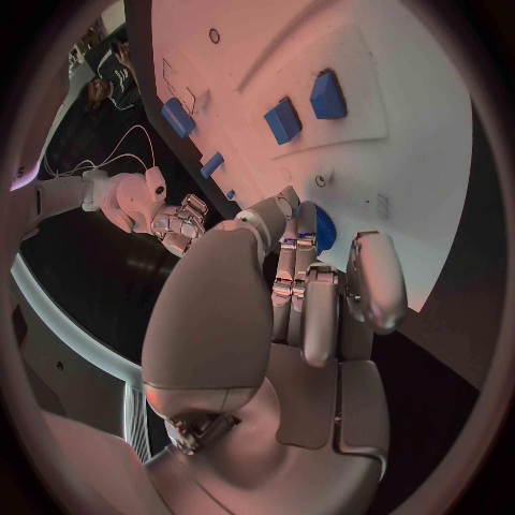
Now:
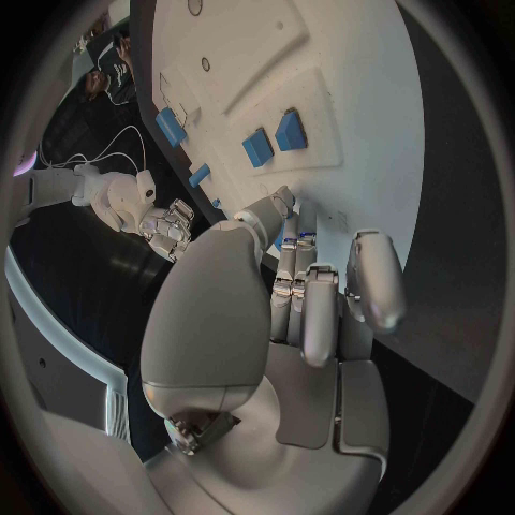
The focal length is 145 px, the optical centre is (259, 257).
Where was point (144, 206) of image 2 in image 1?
[155, 204]
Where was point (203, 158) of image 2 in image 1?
[215, 146]
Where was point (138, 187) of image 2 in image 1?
[148, 185]
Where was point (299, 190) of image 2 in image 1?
[331, 171]
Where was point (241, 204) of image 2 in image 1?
[259, 194]
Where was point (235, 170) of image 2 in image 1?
[252, 154]
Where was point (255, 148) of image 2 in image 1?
[282, 120]
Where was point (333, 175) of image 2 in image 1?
[374, 150]
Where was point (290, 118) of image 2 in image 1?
[325, 80]
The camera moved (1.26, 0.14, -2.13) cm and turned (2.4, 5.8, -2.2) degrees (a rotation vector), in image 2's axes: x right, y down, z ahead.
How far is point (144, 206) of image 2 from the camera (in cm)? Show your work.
In image 1: (155, 204)
Lens distortion: too large to triangulate
Depth ≈ 25.2 cm
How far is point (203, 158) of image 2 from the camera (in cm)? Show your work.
In image 1: (215, 146)
Lens distortion: too large to triangulate
Depth ≈ 22.1 cm
